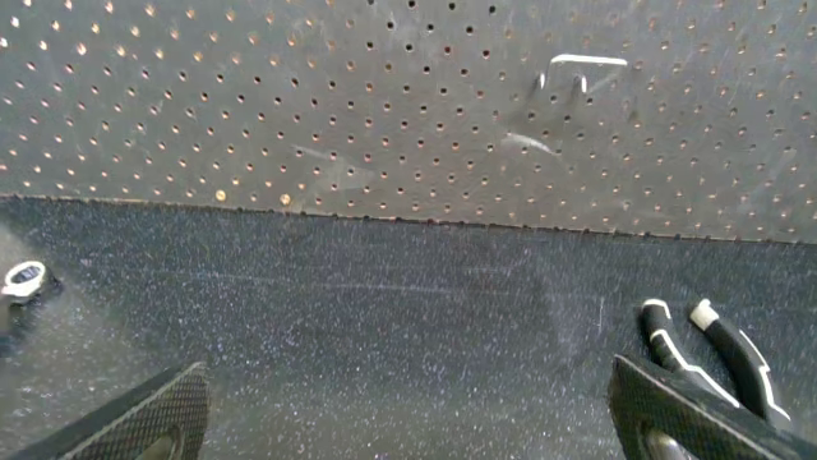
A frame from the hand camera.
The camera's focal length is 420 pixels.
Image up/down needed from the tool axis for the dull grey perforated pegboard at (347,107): up
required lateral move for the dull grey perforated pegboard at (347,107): left
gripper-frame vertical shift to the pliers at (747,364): down by 10 cm
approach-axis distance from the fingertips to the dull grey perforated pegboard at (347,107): 23 cm
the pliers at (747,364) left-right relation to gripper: right
